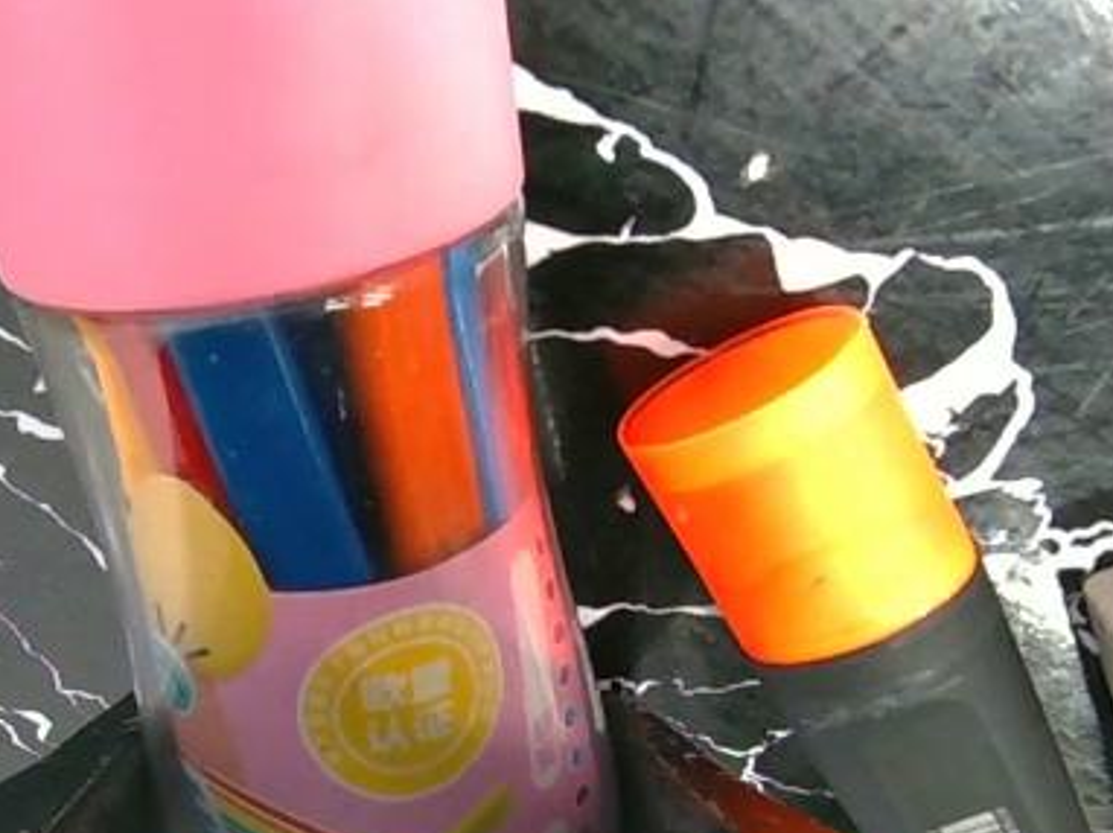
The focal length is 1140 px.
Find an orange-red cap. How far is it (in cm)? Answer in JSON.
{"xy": [785, 464], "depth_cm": 11.0}
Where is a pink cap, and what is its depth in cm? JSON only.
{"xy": [222, 68], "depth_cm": 7.4}
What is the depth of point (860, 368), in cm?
10.7
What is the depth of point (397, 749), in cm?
10.0
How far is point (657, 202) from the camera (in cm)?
11.2
